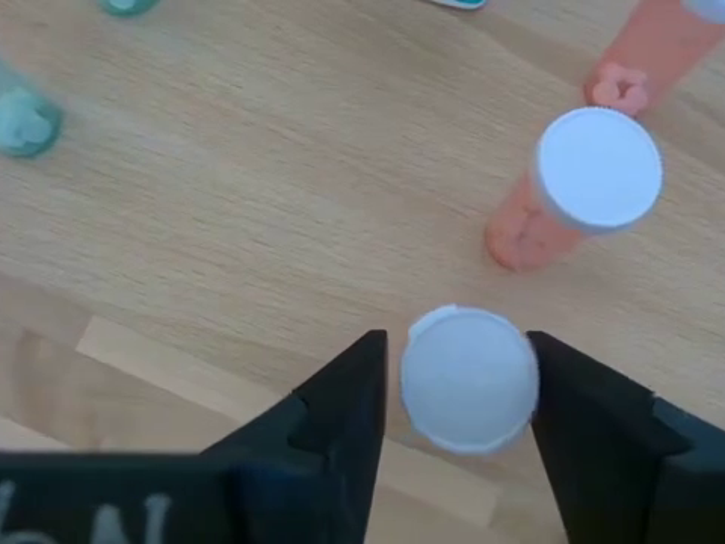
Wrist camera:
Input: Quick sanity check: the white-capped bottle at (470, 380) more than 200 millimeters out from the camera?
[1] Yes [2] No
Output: 2
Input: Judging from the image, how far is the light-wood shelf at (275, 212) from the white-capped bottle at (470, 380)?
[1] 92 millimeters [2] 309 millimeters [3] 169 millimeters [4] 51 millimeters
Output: 1
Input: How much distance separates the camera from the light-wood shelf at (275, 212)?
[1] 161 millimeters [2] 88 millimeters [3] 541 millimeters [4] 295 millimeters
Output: 1
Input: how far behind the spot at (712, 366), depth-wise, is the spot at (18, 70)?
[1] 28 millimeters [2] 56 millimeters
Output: 1
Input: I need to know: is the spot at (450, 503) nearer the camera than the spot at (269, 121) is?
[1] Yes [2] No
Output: 2
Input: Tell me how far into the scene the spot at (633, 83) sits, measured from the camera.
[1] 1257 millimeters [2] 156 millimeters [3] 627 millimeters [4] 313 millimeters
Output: 2
